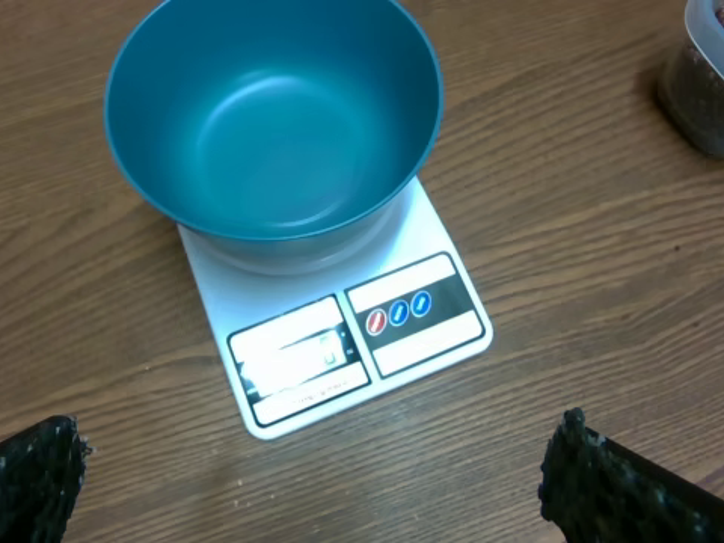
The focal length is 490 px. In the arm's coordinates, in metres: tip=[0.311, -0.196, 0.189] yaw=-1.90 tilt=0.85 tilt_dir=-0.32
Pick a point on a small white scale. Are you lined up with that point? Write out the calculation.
Small white scale: at (350, 340)
Where the gripper would land if lowered straight down: (321, 464)
Error right in the image ≈ 0.016 m
Error up in the image ≈ 0.067 m
Image right, in the arm's axes = (cos(yaw), sin(yaw)) = (cos(-1.90), sin(-1.90)) = (-0.323, -0.946)
Image up, in the arm's axes = (-sin(yaw), cos(yaw)) = (0.946, -0.323)
Move = error right * image right + error up * image up = 0.016 * (-0.323, -0.946) + 0.067 * (0.946, -0.323) = (0.058, -0.037) m
Target = tip + move = (0.311, -0.196) + (0.058, -0.037) = (0.369, -0.233) m
Length of the move = sqrt(0.058^2 + (-0.037)^2) = 0.069 m
Lined up (within 0.02 m)? 0.069 >= 0.02, so no
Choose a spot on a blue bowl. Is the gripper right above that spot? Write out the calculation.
Blue bowl: at (275, 122)
Where the gripper would land if lowered straight down: (321, 464)
Error right in the image ≈ -0.030 m
Error up in the image ≈ 0.199 m
Image right, in the arm's axes = (cos(yaw), sin(yaw)) = (cos(-1.90), sin(-1.90)) = (-0.323, -0.946)
Image up, in the arm's axes = (-sin(yaw), cos(yaw)) = (0.946, -0.323)
Move = error right * image right + error up * image up = -0.030 * (-0.323, -0.946) + 0.199 * (0.946, -0.323) = (0.198, -0.036) m
Target = tip + move = (0.311, -0.196) + (0.198, -0.036) = (0.509, -0.232) m
Length of the move = sqrt(0.198^2 + (-0.036)^2) = 0.201 m
Lined up (within 0.02 m)? 0.201 >= 0.02, so no
